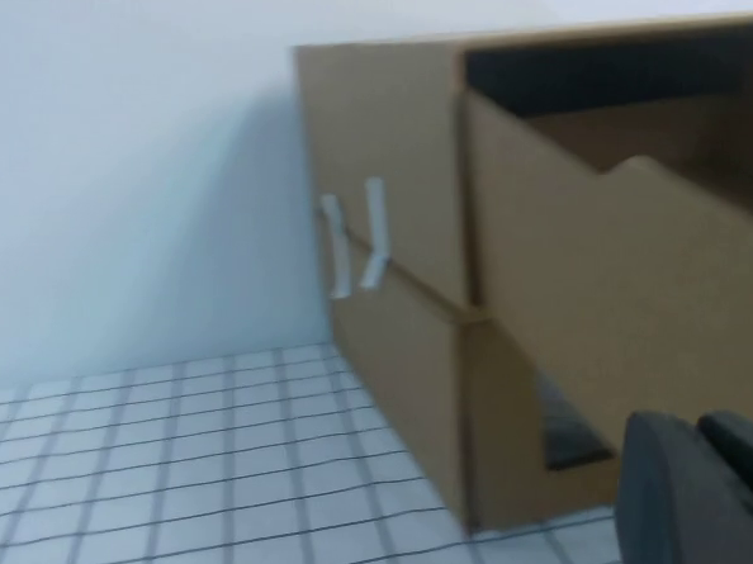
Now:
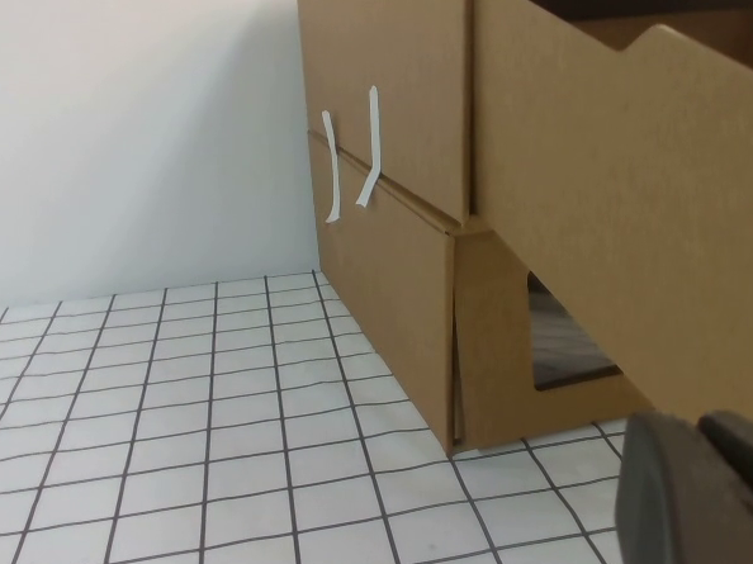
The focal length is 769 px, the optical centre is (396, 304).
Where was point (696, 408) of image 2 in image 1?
hidden
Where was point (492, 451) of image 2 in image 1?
[509, 533]
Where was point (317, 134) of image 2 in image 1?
[322, 214]
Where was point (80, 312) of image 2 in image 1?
[95, 388]
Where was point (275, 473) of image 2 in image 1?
[298, 555]
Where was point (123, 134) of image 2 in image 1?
[141, 216]
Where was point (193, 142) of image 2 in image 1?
[208, 222]
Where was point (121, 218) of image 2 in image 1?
[137, 295]
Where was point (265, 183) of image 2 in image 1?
[277, 259]
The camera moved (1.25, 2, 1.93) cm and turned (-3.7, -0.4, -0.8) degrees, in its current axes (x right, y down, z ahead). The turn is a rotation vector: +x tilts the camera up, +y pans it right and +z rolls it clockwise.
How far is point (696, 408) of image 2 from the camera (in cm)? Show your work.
Same point in image 1: hidden, so can't triangulate
Depth ≈ 23.7 cm
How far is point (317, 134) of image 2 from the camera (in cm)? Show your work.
Same point in image 1: (322, 214)
Lens distortion: small
Corrected for the turn = (322, 214) rotated by (3.7, 0.4, 0.8) degrees = (328, 162)
Shift in y = 162 − 134 = 28 px
Pixels from centre = 162 − 304 = -142 px
Depth = (focal length × move down − pixels from centre × move ahead) ÷ shift = (769 × 2 − (-142) × 1.93) ÷ 28 = (1538 − (-274.06)) ÷ 28 = 1812.06 ÷ 28 = 64.7 cm
